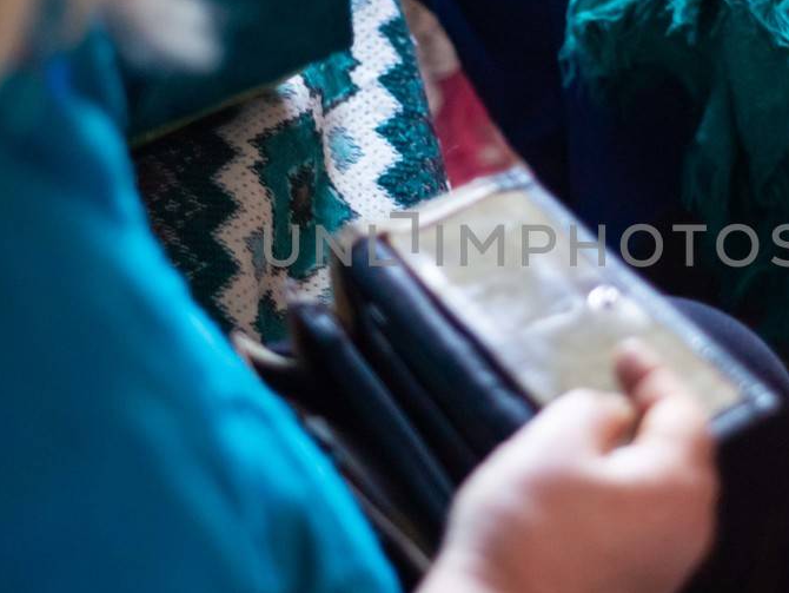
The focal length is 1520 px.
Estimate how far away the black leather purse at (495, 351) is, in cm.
77.9
